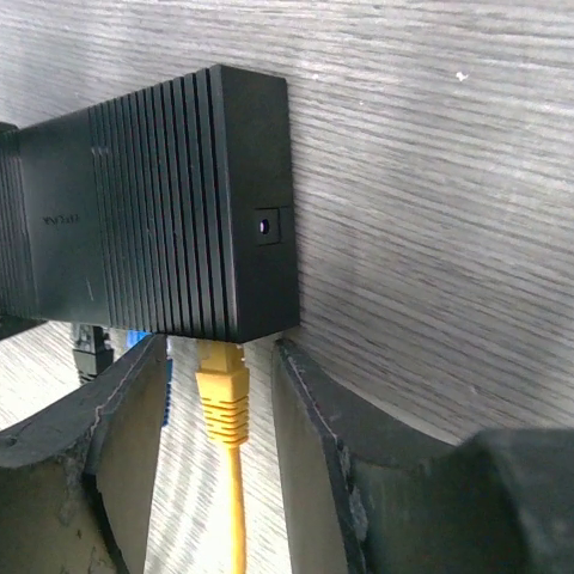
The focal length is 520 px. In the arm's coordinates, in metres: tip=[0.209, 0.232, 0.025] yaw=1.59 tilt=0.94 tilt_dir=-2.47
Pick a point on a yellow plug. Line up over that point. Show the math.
Yellow plug: at (223, 376)
Going straight down, the gripper lands at: (213, 347)
Offset right in the picture ≈ 0.007 m
Offset up in the picture ≈ -0.006 m
Picture right, in the arm's axes = (cos(yaw), sin(yaw)) = (cos(1.59), sin(1.59)) = (-0.019, 1.000)
Picture up, in the arm's axes = (-sin(yaw), cos(yaw)) = (-1.000, -0.019)
Move = offset right × picture right + offset up × picture up = 0.007 × (-0.019, 1.000) + (-0.006) × (-1.000, -0.019) = (0.006, 0.007) m
Goal = tip + move = (0.209, 0.232) + (0.006, 0.007) = (0.215, 0.239) m
Distance to move = √(0.006² + 0.007²) = 0.009 m
Lined up already (within 0.02 m)? 0.009 < 0.02, so yes
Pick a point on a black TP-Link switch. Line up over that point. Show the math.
Black TP-Link switch: at (127, 218)
Going straight down, the gripper lands at: (213, 347)
Offset right in the picture ≈ -0.017 m
Offset up in the picture ≈ 0.036 m
Picture right, in the arm's axes = (cos(yaw), sin(yaw)) = (cos(1.59), sin(1.59)) = (-0.019, 1.000)
Picture up, in the arm's axes = (-sin(yaw), cos(yaw)) = (-1.000, -0.019)
Move = offset right × picture right + offset up × picture up = -0.017 × (-0.019, 1.000) + 0.036 × (-1.000, -0.019) = (-0.036, -0.018) m
Goal = tip + move = (0.209, 0.232) + (-0.036, -0.018) = (0.173, 0.214) m
Distance to move = √((-0.036)² + (-0.018)²) = 0.040 m
Lined up already (within 0.02 m)? 0.040 ≥ 0.02, so no
